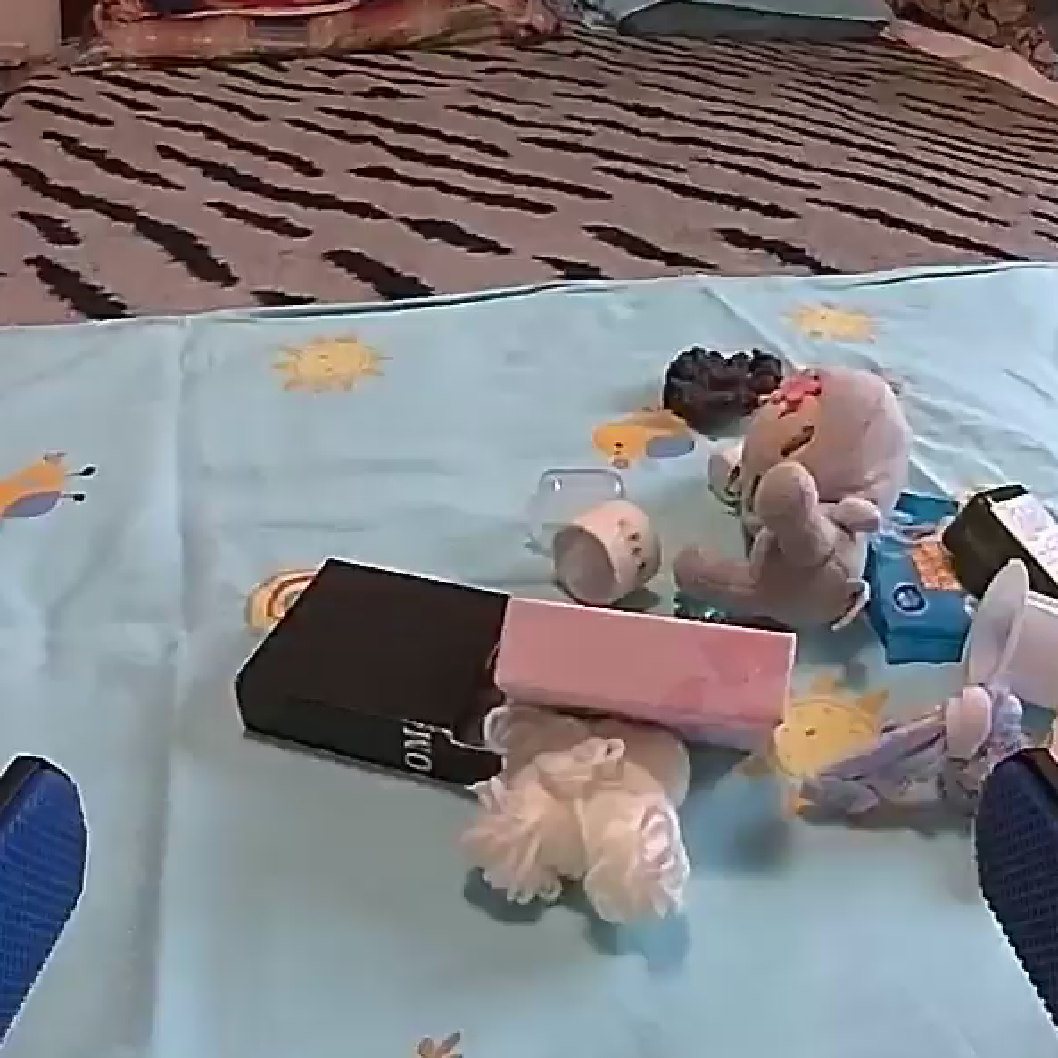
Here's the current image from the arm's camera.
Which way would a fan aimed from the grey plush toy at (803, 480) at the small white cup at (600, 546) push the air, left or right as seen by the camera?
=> left
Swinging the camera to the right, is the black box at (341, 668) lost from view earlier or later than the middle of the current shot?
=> earlier
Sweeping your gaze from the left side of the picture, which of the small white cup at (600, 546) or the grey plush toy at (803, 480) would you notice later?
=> the grey plush toy
